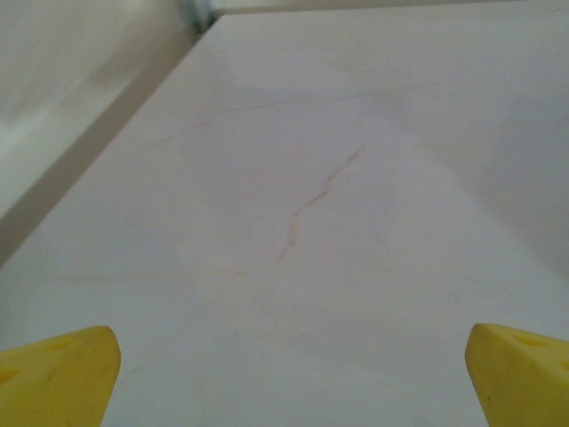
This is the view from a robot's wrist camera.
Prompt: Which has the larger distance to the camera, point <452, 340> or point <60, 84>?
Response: Point <60, 84>

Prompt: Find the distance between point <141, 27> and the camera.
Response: 39.8 cm

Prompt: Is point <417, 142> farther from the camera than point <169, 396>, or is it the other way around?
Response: Point <417, 142>

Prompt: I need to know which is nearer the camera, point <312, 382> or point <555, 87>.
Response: Point <312, 382>

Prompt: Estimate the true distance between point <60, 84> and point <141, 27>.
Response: 12.8 cm

